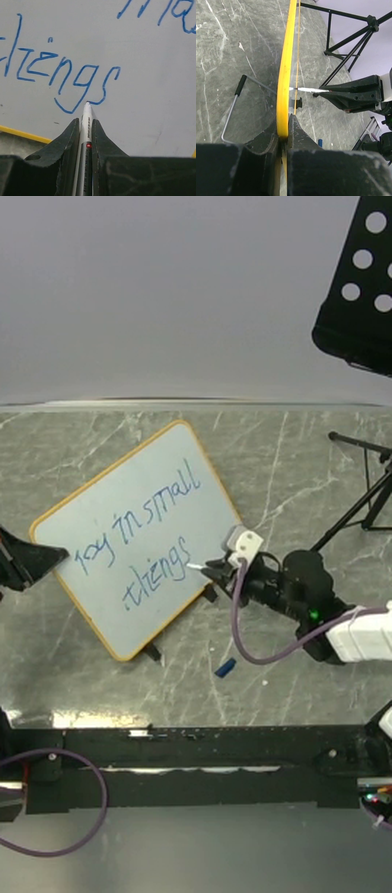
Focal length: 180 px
Prompt: Looking from the camera, how much further away is the spot at <27, 29> than the marker at <82, 163>, in inches?
Response: 3.0 inches.

Prompt: Looking from the camera, how much further away is the spot at <150, 103> than the spot at <33, 14>, in inches?
Response: 1.1 inches.

Prompt: Looking from the camera, how much further away is the spot at <17, 72> than the spot at <89, 167>, in inches?
Response: 3.4 inches.

Prompt: What's the depth to the whiteboard at <79, 18>, in inches?
Response: 7.1 inches.

Prompt: The spot at <101, 118>: less than 6 inches from camera?
Response: No.

Prompt: What is the Euclidean distance between the marker at <82, 163> and the whiteboard at <79, 18>, in inches?
Response: 5.4 inches.

Prompt: Please tell me the depth of the spot at <110, 1> as seen from the camera. [inches]
Response: 7.0 inches.

